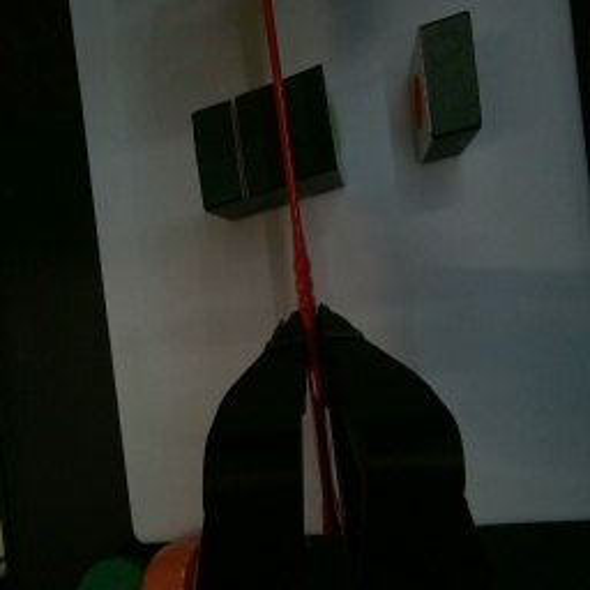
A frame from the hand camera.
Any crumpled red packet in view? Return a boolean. false
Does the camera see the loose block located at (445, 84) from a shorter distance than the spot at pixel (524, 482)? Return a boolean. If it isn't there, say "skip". true
